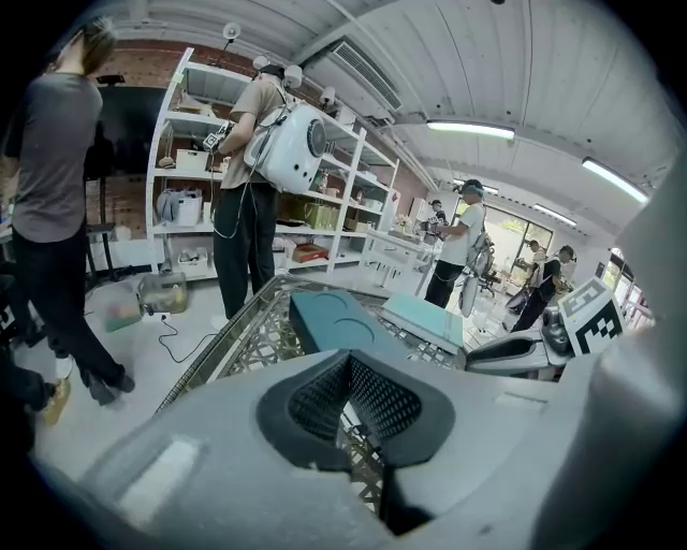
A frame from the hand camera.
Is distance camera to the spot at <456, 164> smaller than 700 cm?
yes
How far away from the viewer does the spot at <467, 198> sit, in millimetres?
Somewhere near 1163 mm.
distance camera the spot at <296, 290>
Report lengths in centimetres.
That's 51.0 cm.
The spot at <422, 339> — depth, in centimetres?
Depth: 42.2 cm.
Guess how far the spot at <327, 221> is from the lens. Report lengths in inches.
About 76.7 in from the camera.
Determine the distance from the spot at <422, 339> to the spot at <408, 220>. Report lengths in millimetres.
Straight line: 1399 mm.
